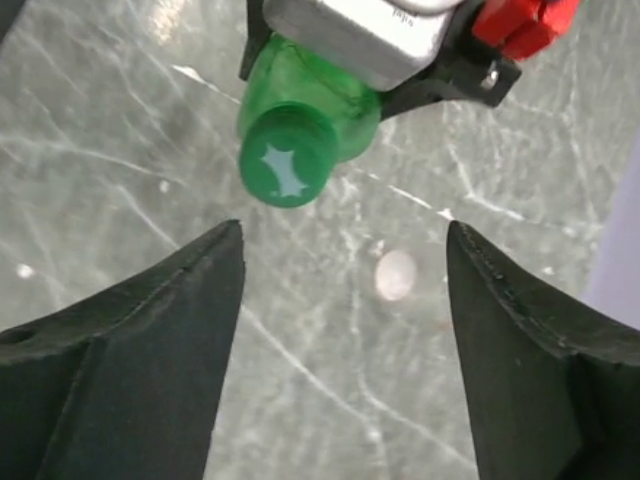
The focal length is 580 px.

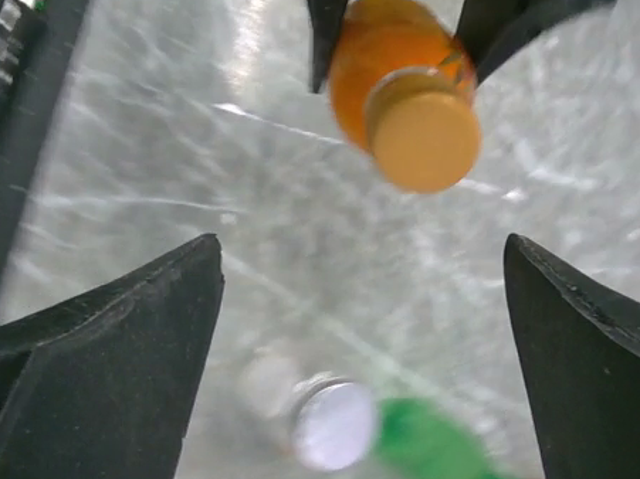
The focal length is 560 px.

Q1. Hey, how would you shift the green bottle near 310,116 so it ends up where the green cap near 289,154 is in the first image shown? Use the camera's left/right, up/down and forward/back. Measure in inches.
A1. left 0.2 inches / down 0.5 inches / back 0.6 inches

